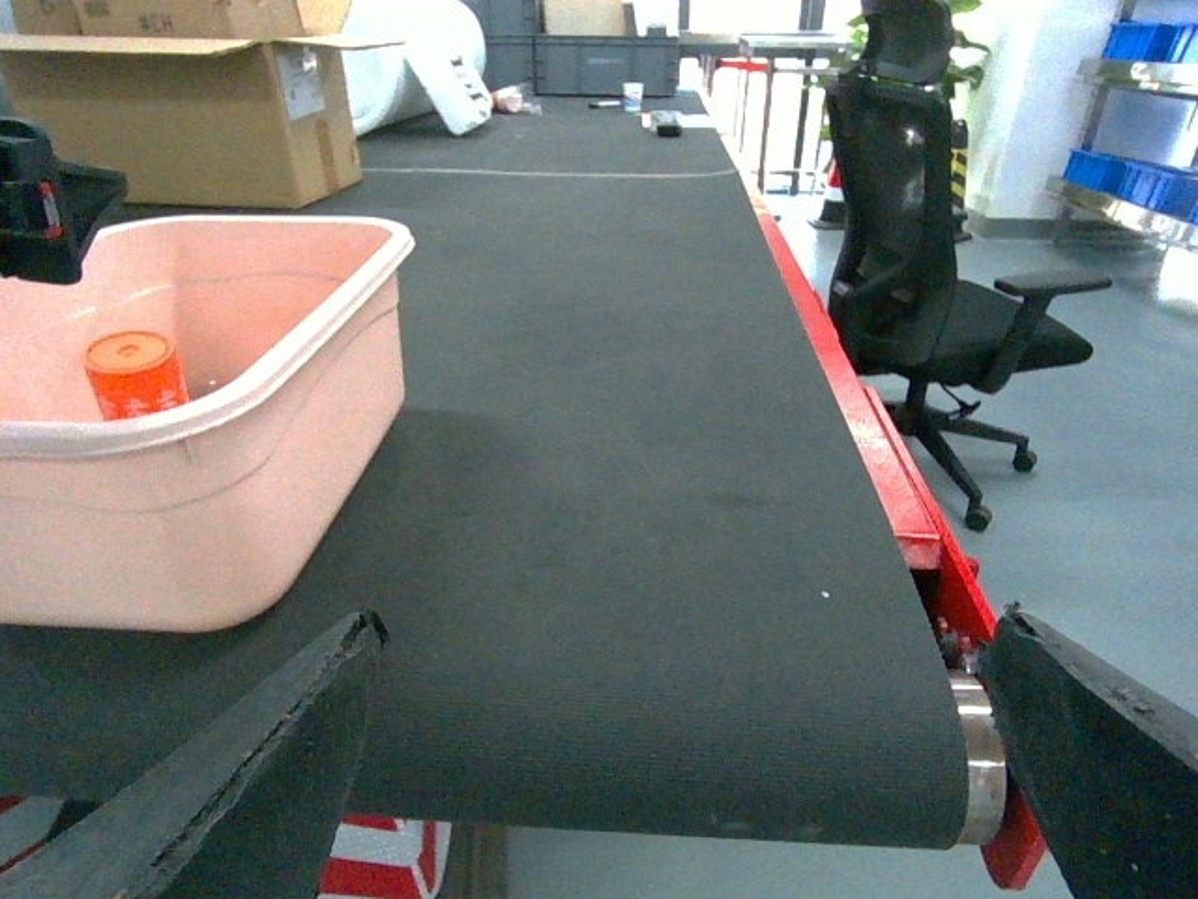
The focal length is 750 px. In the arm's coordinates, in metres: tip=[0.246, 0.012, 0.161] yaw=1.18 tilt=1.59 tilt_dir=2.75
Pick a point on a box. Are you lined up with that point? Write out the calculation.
Box: pixel (206, 452)
Going straight down, the gripper lands: below the image
Offset right in the image ≈ -0.188 m
Offset up in the image ≈ 0.210 m
Image right, in the arm's axes = (cos(yaw), sin(yaw)) = (cos(1.18), sin(1.18)) = (0.381, 0.925)
Image up, in the arm's axes = (-sin(yaw), cos(yaw)) = (-0.925, 0.381)
Move = offset right · image right + offset up · image up = -0.188 · (0.381, 0.925) + 0.210 · (-0.925, 0.381) = (-0.266, -0.094) m
New position = tip + move = (0.246, 0.012) + (-0.266, -0.094) = (-0.020, -0.082) m
Length of the move = √((-0.266)² + (-0.094)²) = 0.282 m
Lined up (within 0.02 m)? 0.282 ≥ 0.02, so no
